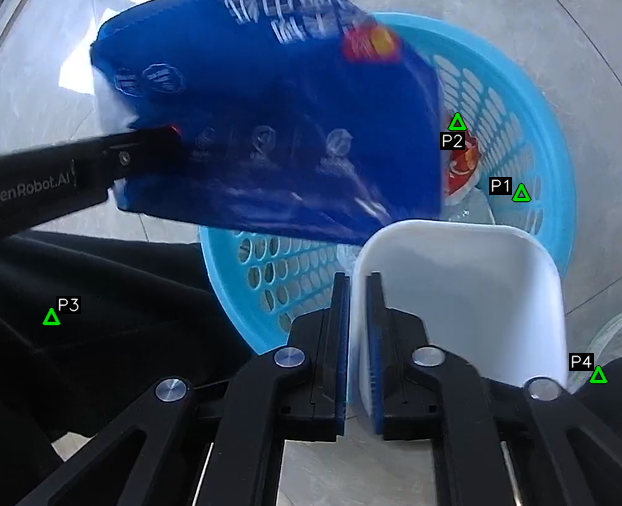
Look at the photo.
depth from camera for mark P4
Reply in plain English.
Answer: Its depth is about 31.8cm.
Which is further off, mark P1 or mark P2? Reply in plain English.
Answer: The more distant is mark P2.
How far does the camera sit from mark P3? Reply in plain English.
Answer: 24.7cm from the camera.
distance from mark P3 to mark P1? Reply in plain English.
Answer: It's about 38.4cm.
